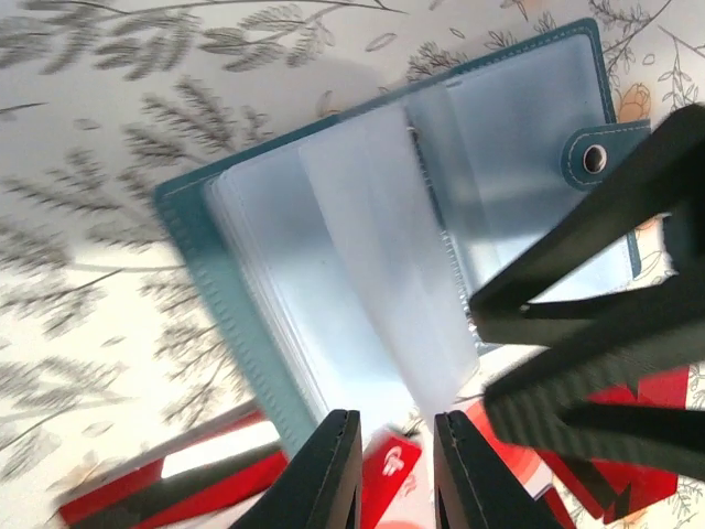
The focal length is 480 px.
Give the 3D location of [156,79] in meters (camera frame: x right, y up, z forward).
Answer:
(-0.053, 0.050, 0.133)

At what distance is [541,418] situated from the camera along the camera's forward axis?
9.6 cm

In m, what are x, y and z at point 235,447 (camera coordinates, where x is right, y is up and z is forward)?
(-0.038, -0.060, 0.159)

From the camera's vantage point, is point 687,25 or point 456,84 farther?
point 687,25

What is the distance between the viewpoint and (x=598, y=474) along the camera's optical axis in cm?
22.1

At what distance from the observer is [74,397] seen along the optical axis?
0.14m

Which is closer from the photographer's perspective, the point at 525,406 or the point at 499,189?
the point at 525,406

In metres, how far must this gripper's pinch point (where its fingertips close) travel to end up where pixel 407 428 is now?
0.09

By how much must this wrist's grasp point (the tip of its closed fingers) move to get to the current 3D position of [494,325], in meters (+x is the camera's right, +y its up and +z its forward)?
(0.030, 0.017, 0.037)

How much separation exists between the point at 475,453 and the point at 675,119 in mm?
98

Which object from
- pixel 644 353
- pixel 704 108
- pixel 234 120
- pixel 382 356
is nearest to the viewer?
pixel 644 353

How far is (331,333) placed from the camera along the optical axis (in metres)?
0.16

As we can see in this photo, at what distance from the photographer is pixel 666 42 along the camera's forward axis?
0.607 ft

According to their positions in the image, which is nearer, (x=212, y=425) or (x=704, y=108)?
(x=704, y=108)

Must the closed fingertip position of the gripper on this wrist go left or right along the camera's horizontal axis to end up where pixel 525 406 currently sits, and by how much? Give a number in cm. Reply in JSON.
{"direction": "right", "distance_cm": 2.6}

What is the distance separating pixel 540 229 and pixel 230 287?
10.7 centimetres

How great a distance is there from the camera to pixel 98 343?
14.2 centimetres

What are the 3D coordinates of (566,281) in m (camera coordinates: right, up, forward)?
(0.086, -0.007, 0.186)

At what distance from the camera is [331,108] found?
14.9cm

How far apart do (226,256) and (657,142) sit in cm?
11.8

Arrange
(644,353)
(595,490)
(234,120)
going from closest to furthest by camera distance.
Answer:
1. (644,353)
2. (234,120)
3. (595,490)

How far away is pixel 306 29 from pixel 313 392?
11.3 cm

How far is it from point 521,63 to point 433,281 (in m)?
0.08

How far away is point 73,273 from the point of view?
0.14 m

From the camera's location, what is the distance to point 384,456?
177 millimetres

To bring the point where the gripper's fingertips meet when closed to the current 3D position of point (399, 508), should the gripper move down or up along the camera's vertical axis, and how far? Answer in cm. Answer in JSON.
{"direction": "down", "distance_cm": 6.1}

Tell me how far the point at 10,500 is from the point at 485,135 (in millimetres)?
178
